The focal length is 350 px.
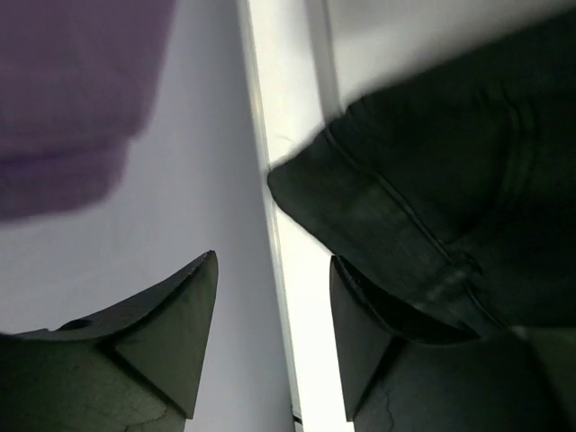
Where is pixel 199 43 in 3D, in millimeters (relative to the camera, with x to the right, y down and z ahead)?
(-69, -137, 275)

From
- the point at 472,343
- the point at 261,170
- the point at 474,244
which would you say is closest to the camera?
the point at 472,343

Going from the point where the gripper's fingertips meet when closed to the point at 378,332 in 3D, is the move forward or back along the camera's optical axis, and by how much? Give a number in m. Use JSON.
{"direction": "back", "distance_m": 0.077}

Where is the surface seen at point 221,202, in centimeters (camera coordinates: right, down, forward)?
(-5.6, -1.3, 30.5)

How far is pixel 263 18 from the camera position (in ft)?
0.78

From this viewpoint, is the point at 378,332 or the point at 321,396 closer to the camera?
the point at 378,332

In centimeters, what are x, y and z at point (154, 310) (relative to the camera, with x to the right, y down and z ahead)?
(-3.2, 2.2, 8.5)

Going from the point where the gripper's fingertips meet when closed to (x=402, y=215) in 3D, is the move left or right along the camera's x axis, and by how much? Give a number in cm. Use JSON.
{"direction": "right", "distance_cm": 6.7}

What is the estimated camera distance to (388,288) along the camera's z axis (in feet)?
0.67

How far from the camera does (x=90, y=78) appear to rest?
0.275ft

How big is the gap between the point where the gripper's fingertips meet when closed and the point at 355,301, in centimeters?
5.9

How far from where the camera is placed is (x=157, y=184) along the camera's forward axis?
26.3 cm

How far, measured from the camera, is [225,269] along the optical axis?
1.033 ft

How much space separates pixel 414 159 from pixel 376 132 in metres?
0.02

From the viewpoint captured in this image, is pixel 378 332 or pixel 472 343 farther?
pixel 378 332

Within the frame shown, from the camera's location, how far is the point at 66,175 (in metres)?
0.09

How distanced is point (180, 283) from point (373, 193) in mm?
121

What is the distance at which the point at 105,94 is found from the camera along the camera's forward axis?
9.1 centimetres

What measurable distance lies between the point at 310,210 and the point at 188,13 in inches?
7.23

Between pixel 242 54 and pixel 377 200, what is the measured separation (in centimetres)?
16.7

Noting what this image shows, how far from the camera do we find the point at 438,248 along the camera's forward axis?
0.18 metres

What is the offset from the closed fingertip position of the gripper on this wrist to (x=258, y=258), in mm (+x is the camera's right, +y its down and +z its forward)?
(-20, 20, 184)

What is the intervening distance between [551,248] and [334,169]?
109mm

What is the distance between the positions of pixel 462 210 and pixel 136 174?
0.21 metres

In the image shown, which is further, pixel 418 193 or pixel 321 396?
pixel 321 396

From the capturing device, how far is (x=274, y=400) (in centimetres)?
38.2

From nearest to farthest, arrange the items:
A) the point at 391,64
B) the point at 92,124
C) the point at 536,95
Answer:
the point at 92,124 → the point at 536,95 → the point at 391,64
